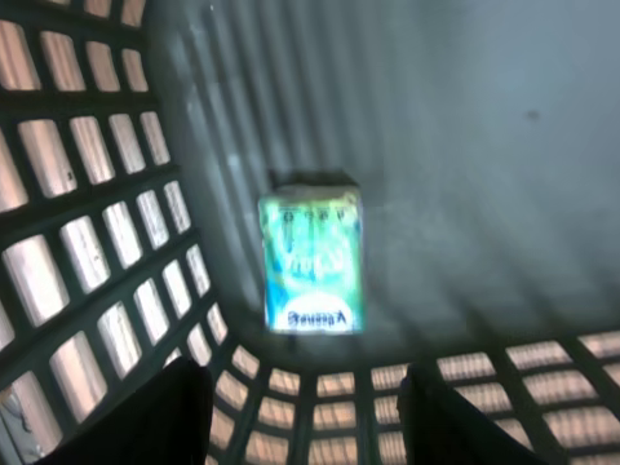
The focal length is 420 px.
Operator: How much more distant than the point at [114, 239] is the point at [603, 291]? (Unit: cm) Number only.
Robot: 6.4
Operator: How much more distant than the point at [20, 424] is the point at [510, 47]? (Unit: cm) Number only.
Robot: 8.6
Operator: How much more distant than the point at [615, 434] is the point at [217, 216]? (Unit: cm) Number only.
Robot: 6.6
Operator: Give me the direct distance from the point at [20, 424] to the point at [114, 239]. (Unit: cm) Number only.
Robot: 7.1
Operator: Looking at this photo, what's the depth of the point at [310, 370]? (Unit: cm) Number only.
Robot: 24.6
